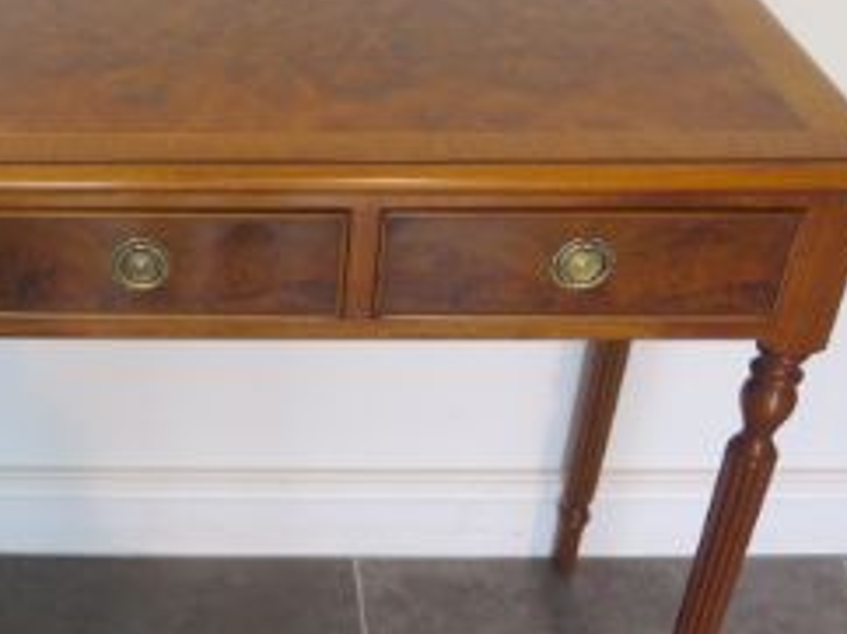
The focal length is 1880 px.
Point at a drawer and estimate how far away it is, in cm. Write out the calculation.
Pixel: (586, 264)
Opposite edges: (383, 264), (789, 257)
Apparent size = √((789 - 383)² + (264 - 257)²) = 406 px
True size ≈ 28.6 cm
Distance = focal length × true size / apparent size = 1880 × 28.6 / 406 = 132.4 cm
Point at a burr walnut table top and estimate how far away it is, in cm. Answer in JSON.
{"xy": [169, 194], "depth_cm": 129.1}
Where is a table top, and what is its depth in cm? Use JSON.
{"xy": [162, 68], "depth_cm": 139.3}
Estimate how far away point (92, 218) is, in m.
1.311
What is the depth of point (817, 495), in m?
1.937
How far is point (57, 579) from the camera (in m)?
1.979
